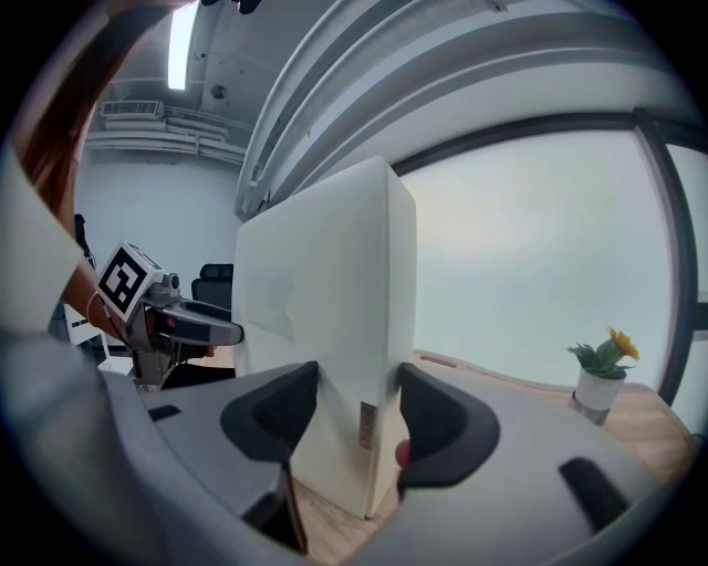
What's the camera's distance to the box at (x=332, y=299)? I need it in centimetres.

Approximately 10.1 centimetres.

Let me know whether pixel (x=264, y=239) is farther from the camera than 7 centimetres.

Yes.

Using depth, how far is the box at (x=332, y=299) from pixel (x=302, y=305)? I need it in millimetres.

Approximately 26 millimetres.

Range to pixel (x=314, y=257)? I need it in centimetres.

Approximately 10.7 centimetres.

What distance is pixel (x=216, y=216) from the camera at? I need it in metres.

Approximately 1.916 metres.

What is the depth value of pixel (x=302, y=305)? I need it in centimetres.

Approximately 11.2 centimetres.

